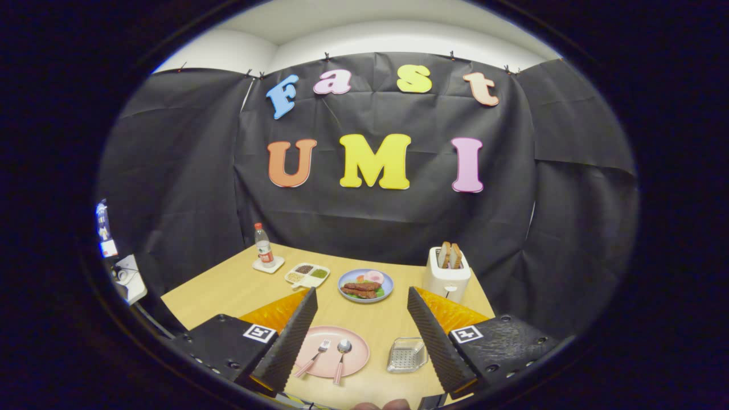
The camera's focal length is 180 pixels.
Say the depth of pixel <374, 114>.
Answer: about 72.9cm
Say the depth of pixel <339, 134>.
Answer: about 78.2cm
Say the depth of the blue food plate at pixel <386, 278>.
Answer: about 63.2cm
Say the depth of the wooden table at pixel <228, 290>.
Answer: about 42.2cm
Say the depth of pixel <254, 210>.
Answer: about 98.4cm
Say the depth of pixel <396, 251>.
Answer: about 85.3cm
